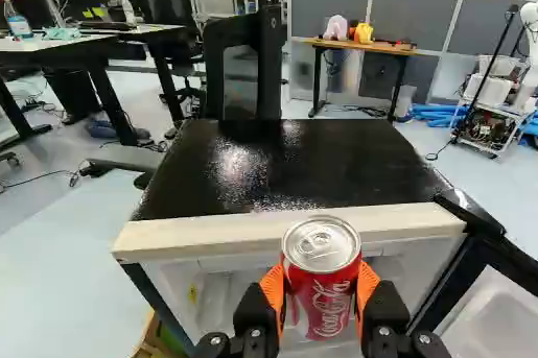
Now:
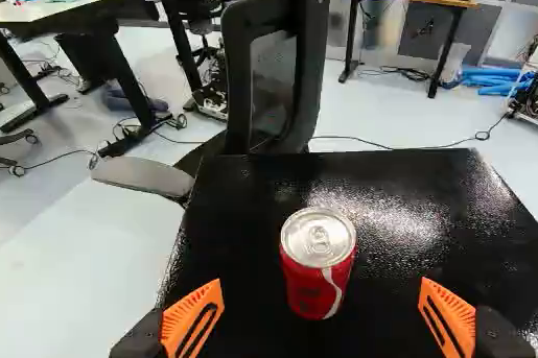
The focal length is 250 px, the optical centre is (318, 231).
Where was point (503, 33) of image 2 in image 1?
[443, 78]
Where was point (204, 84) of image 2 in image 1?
[185, 115]
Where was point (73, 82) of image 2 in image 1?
[57, 115]
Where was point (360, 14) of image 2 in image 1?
[324, 62]
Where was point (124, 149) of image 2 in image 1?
[106, 169]
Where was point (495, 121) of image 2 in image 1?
[442, 146]
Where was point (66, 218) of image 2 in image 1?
[43, 228]
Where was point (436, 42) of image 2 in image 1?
[388, 85]
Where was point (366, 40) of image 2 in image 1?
[330, 84]
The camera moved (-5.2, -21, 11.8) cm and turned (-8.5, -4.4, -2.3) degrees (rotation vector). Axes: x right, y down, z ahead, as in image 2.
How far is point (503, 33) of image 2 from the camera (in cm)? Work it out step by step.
In image 1: (443, 78)
Lens distortion: too large to triangulate
Depth by eye ≈ 226.7 cm
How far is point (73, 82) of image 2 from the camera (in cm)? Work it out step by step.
In image 1: (57, 115)
Lens distortion: too large to triangulate
Depth by eye ≈ 233.3 cm
